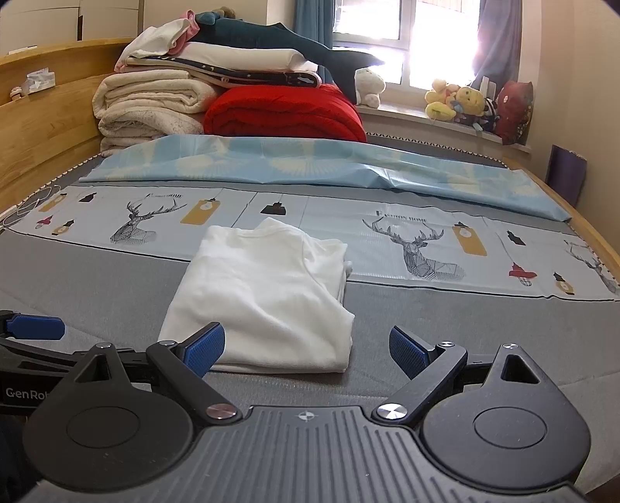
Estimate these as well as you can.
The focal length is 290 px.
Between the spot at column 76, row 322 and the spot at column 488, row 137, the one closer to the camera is the spot at column 76, row 322.
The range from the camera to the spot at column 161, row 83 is 88.7 cm.
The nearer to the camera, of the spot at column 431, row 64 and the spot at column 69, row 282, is the spot at column 69, row 282.
